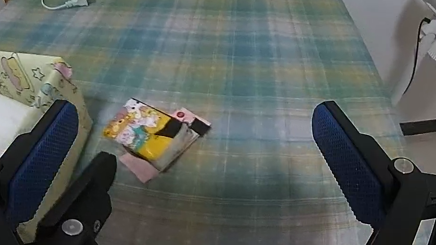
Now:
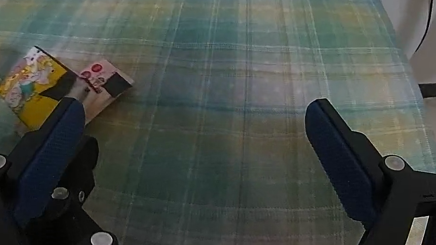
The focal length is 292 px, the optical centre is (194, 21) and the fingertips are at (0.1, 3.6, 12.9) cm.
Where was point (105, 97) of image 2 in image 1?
[194, 135]
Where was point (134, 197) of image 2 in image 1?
[222, 199]
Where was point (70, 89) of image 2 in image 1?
[178, 131]
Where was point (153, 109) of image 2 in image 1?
[226, 142]
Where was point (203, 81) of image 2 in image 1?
[257, 123]
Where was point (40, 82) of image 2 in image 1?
[149, 125]
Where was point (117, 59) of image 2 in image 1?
[192, 108]
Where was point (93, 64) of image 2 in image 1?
[177, 112]
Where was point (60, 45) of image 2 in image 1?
[141, 96]
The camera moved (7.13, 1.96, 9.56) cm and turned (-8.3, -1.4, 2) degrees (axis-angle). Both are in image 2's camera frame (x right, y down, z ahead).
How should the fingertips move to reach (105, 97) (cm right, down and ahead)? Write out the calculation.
Same point in image 1: (194, 135)
Lens distortion: small
Corrected for the turn = (194, 135) rotated by (8.3, 1.4, -2) degrees = (204, 88)
Shift in x = 204 - 105 = 99 px
Pixels from centre = 204 - 194 = 10 px
Depth = (focal length * move right - pixels from centre * move ahead) / shift = (292 * 7.13 - 10 * 9.56) / 99 = (2081.96 - 95.6) / 99 = 1986.36 / 99 = 20.1 cm
Right of the camera: about -6.5 cm
Down from the camera: about 5.5 cm
From the fingertips = (right, down, depth) - fingertips = (-6.5, 5.5, 20.1) - (0.1, 3.6, 12.9) = (-6.6, 1.9, 7.2) cm
Would the fingertips close on that exact spot? no
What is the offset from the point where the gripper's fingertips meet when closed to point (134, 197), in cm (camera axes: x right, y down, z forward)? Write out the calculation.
Same point in image 1: (222, 199)
Lens distortion: too large to triangulate
Depth: about 14.6 cm
Right of the camera: about -3.5 cm
Down from the camera: about 10.4 cm
From the fingertips = (right, down, depth) - fingertips = (-3.5, 10.4, 14.6) - (0.1, 3.6, 12.9) = (-3.6, 6.8, 1.7) cm
Would the fingertips close on that exact spot? no
